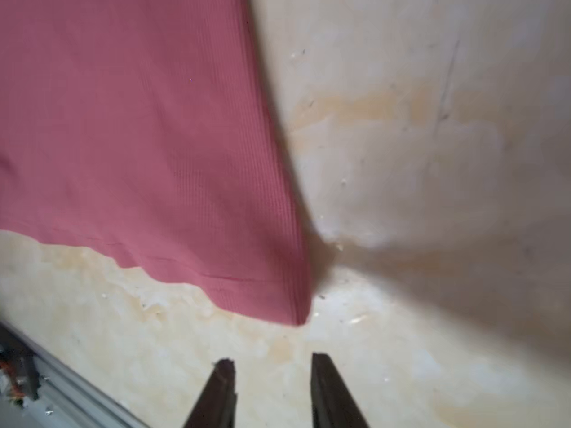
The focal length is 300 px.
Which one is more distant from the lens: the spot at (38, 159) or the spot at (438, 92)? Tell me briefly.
Probably the spot at (38, 159).
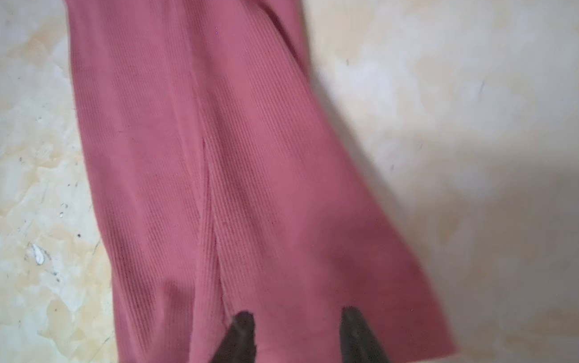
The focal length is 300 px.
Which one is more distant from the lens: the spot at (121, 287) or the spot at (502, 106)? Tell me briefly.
Probably the spot at (121, 287).
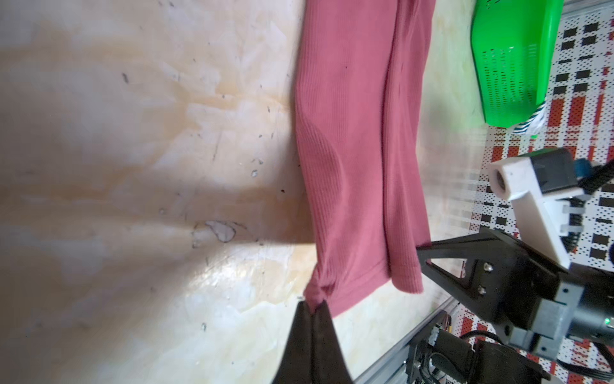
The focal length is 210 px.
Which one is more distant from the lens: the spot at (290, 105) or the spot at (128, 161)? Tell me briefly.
Probably the spot at (290, 105).
